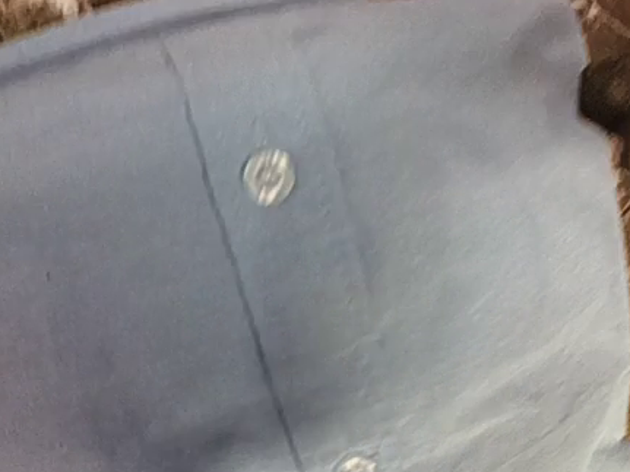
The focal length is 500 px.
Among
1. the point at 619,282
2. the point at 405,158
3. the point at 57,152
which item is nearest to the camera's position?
the point at 57,152

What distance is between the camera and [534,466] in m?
0.15

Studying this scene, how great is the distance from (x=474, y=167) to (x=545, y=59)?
0.167 ft

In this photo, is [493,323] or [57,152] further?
[493,323]

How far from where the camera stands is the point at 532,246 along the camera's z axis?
148mm

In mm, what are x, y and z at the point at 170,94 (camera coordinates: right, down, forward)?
(-34, -33, 112)

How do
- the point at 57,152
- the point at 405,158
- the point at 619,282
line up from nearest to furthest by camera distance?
1. the point at 57,152
2. the point at 405,158
3. the point at 619,282

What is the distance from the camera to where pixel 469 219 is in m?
0.14

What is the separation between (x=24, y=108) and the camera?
10.4 cm

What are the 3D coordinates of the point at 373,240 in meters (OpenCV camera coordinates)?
(0.015, 0.001, 0.130)

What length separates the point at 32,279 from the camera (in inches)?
4.19

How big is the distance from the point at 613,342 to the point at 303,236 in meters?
0.13

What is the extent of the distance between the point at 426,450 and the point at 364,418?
2.5cm

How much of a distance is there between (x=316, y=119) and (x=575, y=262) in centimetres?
10.2

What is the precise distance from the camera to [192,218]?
4.53 inches

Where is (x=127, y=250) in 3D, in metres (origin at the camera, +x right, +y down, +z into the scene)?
(-0.043, 0.003, 0.111)

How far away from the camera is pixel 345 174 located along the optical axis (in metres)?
0.13

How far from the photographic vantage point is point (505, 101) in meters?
0.14

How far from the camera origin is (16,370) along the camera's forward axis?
0.346 ft

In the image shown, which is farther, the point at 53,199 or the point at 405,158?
the point at 405,158

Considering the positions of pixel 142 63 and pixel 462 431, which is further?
pixel 462 431

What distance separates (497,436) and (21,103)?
0.17m

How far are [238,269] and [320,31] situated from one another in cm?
6.5
